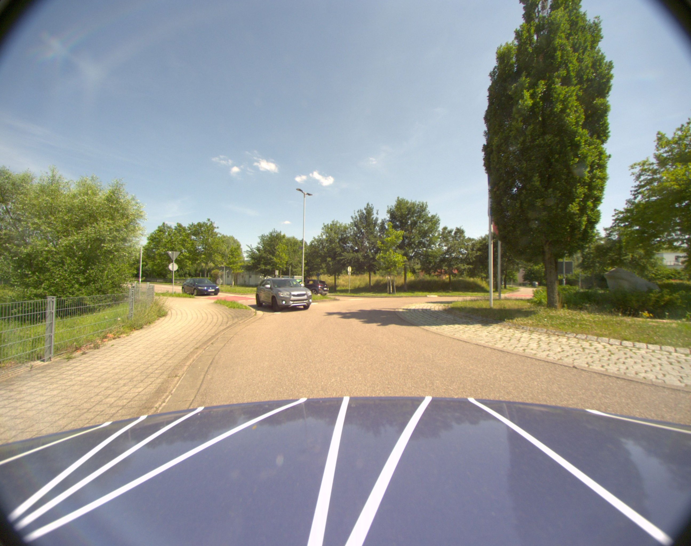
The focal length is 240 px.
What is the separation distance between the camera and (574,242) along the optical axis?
6991mm

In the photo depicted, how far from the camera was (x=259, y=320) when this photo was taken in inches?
375

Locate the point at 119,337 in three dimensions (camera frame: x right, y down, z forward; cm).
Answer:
(-561, 152, 598)

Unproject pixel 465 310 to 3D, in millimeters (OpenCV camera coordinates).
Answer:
(4801, 1418, 9826)

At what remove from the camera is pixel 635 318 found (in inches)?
276

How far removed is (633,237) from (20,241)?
124 feet

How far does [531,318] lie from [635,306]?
8.82 feet

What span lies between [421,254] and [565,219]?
28.0 metres

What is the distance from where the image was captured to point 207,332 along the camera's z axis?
701 cm

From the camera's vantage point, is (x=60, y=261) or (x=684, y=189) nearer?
(x=60, y=261)

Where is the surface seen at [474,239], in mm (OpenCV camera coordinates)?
(17761, -5001, 33684)

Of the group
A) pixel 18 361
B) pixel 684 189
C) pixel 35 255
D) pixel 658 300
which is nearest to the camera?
pixel 18 361

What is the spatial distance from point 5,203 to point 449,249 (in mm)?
35584

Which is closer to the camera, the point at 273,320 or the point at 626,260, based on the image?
the point at 273,320

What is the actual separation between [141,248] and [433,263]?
34.9 metres

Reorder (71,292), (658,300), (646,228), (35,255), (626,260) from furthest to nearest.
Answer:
(626,260), (646,228), (71,292), (35,255), (658,300)

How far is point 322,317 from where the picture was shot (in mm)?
9911

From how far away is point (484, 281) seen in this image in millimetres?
38694

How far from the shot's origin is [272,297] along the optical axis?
37.5 ft

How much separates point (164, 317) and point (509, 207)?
1230 cm

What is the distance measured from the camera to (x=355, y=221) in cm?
3225

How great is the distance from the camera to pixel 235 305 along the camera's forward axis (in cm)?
1303

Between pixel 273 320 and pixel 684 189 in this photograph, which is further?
pixel 684 189
